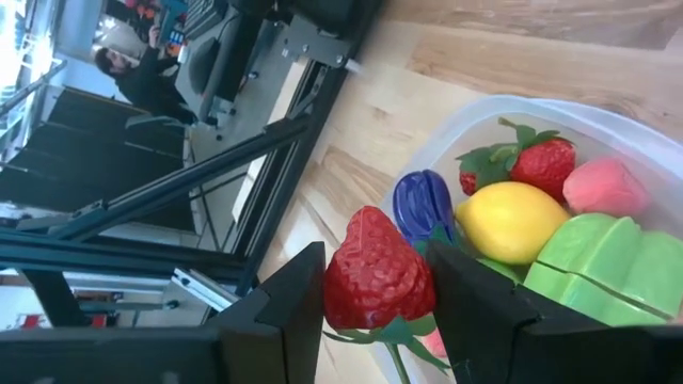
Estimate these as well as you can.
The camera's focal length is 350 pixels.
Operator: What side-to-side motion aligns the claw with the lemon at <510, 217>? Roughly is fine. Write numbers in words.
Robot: seven centimetres to the right
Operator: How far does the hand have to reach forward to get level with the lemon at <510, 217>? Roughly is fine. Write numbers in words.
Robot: six centimetres
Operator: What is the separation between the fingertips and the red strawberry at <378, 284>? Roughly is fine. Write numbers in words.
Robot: two centimetres
